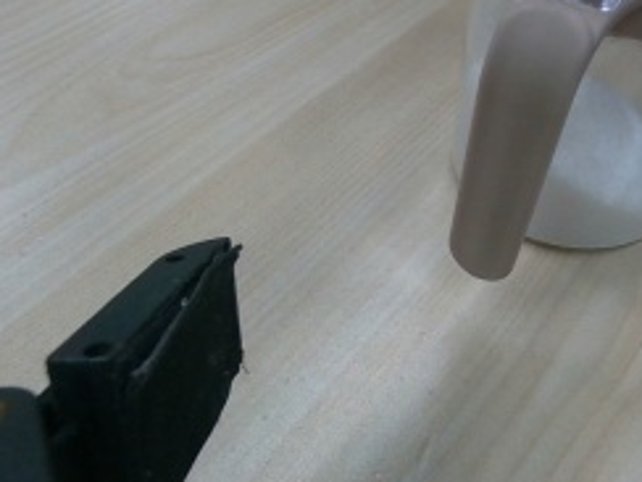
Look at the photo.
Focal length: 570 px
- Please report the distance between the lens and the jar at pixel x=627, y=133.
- About 0.132 metres
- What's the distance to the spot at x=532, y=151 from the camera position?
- About 0.107 metres
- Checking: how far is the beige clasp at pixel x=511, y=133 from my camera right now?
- About 0.106 metres
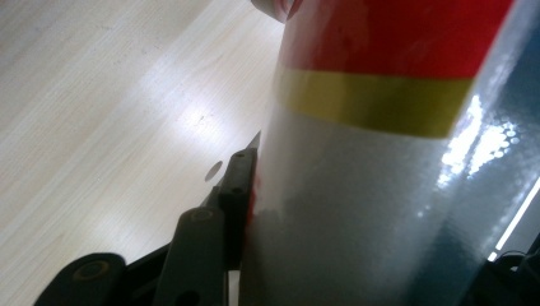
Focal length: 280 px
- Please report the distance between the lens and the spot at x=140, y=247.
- About 0.462 metres
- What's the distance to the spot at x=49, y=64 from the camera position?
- About 0.152 metres
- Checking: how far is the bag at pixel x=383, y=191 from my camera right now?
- About 0.055 metres
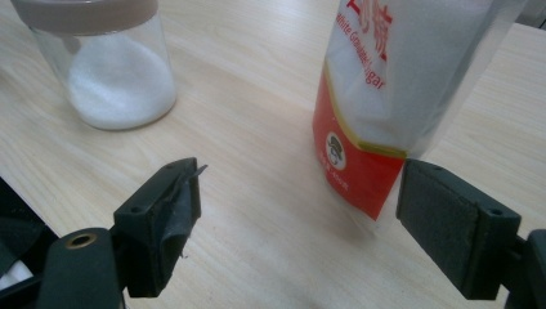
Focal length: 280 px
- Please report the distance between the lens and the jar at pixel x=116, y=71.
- About 0.183 metres
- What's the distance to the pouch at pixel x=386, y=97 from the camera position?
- About 0.116 metres
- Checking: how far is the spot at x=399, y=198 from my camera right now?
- About 0.110 metres
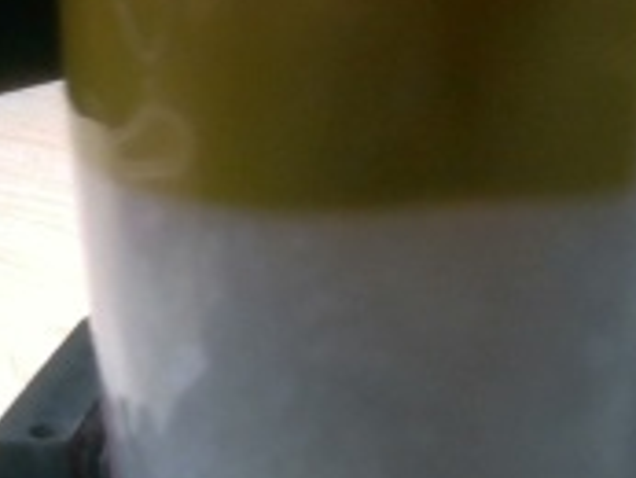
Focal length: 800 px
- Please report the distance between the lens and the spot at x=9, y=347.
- About 0.294 metres
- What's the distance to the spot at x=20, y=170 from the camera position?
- About 0.493 metres
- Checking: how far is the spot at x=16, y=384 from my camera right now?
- About 0.268 metres
